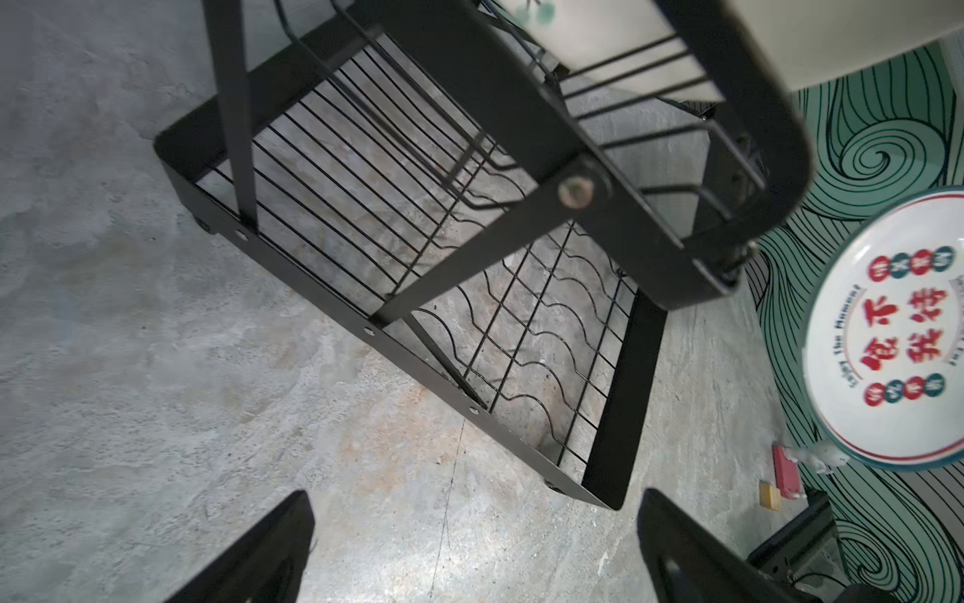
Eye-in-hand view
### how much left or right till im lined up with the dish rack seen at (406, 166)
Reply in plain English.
That's 63 millimetres to the left.

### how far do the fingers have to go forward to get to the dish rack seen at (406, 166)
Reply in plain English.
Still 296 millimetres.

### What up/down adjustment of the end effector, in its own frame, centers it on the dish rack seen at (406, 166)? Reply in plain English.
56 millimetres up in the wrist view.

